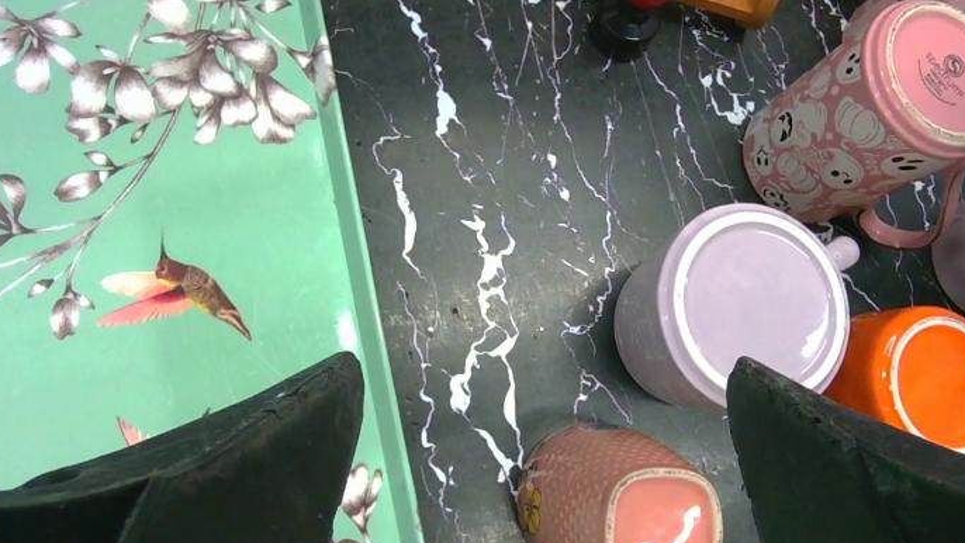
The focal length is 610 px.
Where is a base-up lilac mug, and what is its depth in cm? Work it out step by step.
Position in the image: (736, 294)
Edges: (717, 409), (751, 204)
Size in pixels = √((751 - 717)² + (409 - 204)²) = 208 px
Actual size ≈ 9.9 cm
Distance from the camera = focal length · actual size / size in pixels = 610 · 9.9 / 208 = 29.0 cm
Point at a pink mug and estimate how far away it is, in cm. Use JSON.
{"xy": [889, 116], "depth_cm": 28.8}
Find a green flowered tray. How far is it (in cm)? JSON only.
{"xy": [172, 283], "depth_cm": 29.9}
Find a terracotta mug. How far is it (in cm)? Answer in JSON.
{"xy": [619, 508], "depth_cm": 23.3}
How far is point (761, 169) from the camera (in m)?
0.378
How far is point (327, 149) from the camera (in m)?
0.327
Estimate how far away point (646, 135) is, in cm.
38.2
